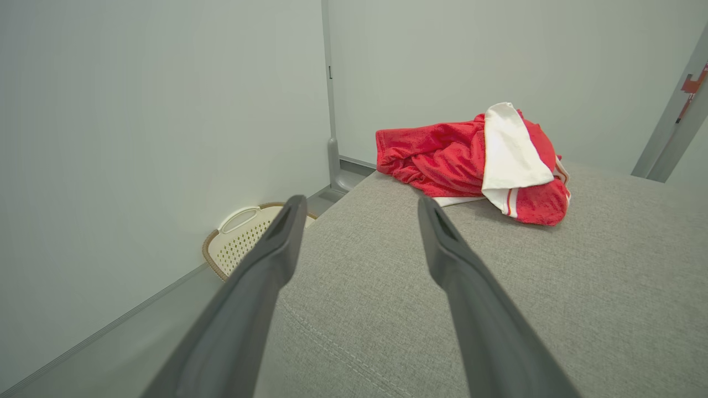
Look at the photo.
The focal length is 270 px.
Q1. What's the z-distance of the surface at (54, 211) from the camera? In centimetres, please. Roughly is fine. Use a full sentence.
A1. The camera is separated from the surface at (54, 211) by 40 centimetres.

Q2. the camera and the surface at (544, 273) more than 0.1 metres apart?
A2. yes

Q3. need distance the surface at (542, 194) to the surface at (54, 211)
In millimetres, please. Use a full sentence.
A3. Going straight from the surface at (542, 194) to the surface at (54, 211) covers 686 millimetres.

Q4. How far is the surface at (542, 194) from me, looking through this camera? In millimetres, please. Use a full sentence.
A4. The camera sees the surface at (542, 194) at a depth of 300 millimetres.

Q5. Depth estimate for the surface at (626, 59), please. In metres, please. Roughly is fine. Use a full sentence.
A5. Relative to the camera, the surface at (626, 59) sits at a depth of 0.57 metres.

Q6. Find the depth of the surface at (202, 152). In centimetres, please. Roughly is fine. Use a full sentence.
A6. The surface at (202, 152) is at a depth of 56 centimetres.

